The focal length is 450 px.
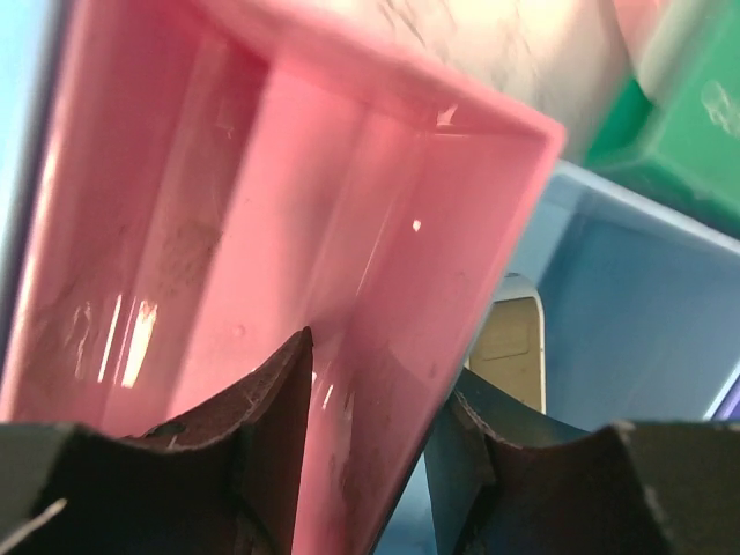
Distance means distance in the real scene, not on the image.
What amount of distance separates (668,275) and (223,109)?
15.0cm

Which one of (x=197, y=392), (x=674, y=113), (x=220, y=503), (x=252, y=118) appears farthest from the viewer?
(x=197, y=392)

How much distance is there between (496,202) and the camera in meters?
0.088

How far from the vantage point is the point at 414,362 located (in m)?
0.105

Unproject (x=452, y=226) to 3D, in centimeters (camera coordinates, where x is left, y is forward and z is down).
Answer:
(-2.0, 10.5, -1.2)

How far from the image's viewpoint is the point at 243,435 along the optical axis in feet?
0.227

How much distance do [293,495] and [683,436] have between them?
3.71 inches

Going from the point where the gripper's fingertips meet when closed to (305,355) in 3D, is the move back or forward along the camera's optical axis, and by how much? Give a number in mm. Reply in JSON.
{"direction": "back", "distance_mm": 19}

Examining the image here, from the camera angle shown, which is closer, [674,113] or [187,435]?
[187,435]

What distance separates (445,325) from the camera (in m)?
0.095

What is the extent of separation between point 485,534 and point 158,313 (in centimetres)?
12.0

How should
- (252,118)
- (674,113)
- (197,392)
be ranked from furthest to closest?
(197,392), (252,118), (674,113)

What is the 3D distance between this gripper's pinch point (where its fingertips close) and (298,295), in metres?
0.027

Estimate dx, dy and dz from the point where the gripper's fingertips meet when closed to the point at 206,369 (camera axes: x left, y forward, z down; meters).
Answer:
(0.055, 0.009, 0.011)

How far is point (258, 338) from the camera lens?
0.158 m

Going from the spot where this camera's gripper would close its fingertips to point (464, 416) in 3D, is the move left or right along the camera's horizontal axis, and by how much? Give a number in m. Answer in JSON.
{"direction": "right", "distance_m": 0.019}

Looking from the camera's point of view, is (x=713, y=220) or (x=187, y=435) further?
(x=713, y=220)

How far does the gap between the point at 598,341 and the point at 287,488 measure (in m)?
0.125

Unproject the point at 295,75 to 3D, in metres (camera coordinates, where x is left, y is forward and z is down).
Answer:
(0.021, 0.132, -0.059)

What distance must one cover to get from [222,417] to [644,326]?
14.2cm

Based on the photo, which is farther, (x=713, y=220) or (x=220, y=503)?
(x=713, y=220)

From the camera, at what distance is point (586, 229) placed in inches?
6.62

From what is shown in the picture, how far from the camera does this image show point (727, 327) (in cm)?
13.5

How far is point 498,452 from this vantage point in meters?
0.053

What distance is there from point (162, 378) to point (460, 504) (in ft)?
0.385

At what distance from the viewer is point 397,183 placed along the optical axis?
14.7cm

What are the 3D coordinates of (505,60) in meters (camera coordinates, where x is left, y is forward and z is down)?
(-0.044, 0.144, -0.070)
